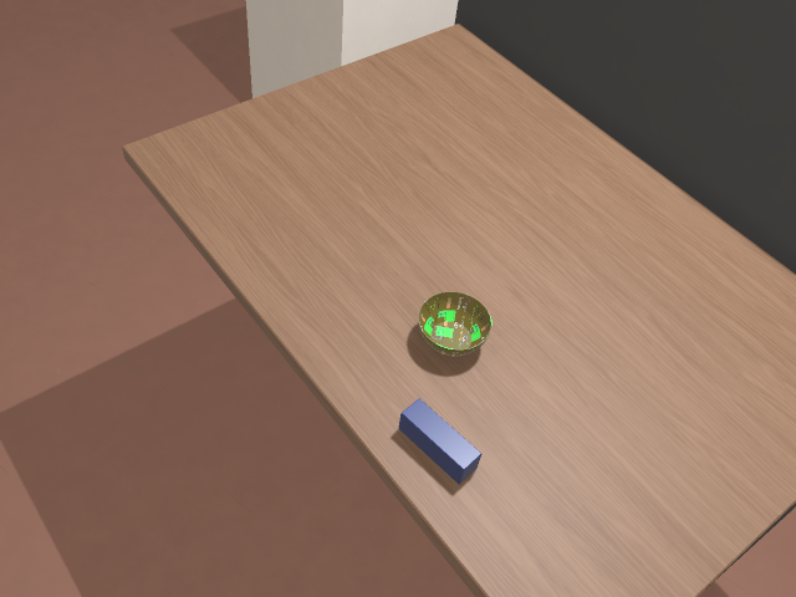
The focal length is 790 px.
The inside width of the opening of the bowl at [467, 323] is 9.3 centimetres.
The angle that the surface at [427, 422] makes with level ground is 0 deg.
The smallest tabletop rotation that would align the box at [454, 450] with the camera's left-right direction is 45 deg.
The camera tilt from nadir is 40 deg.
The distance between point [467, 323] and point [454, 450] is 21.2 centimetres.
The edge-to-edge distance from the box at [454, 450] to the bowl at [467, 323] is 7.9 centimetres.
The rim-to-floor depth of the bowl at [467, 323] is 3.8 centimetres.
